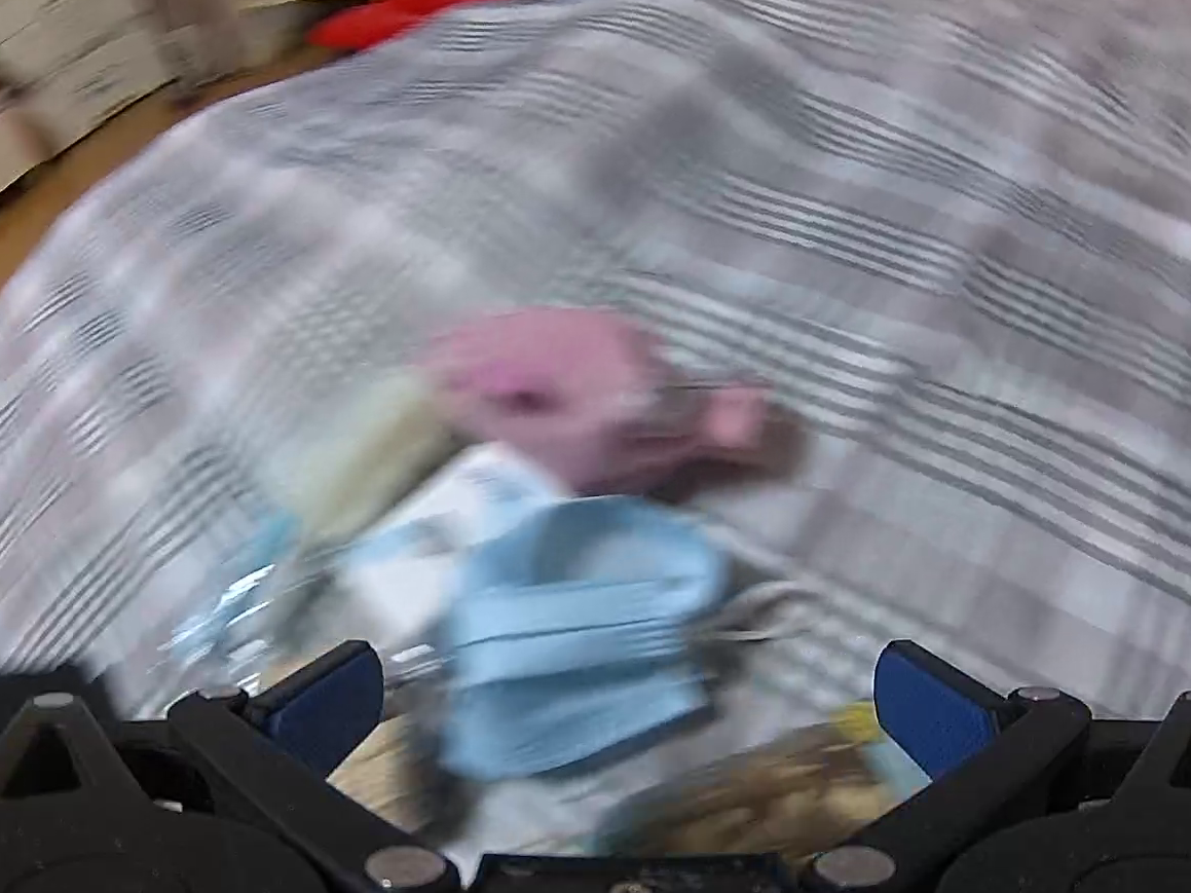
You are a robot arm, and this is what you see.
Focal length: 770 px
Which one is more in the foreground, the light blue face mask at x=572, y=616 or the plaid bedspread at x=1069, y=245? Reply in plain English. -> Out of the light blue face mask at x=572, y=616 and the plaid bedspread at x=1069, y=245, closest to the camera is the light blue face mask.
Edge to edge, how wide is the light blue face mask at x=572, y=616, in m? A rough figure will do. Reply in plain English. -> To fit around the light blue face mask at x=572, y=616, the fingers should spread 0.07 m.
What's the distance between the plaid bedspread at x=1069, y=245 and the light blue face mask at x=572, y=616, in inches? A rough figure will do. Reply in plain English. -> Measured in 3D, the distance from the plaid bedspread at x=1069, y=245 to the light blue face mask at x=572, y=616 is 12 in.
